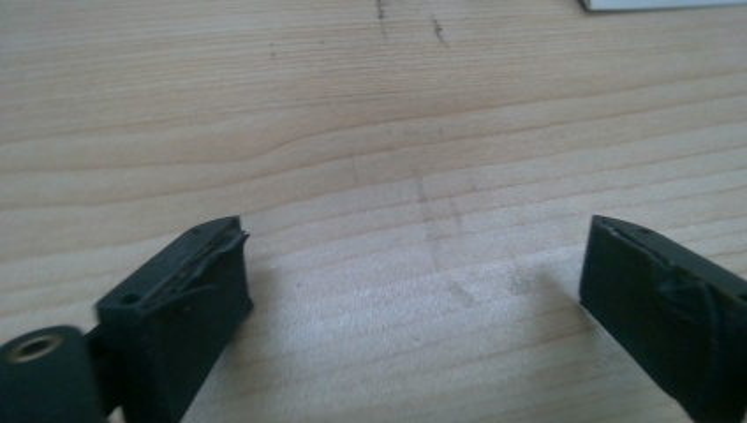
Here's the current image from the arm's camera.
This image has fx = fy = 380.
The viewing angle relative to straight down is 26 deg.
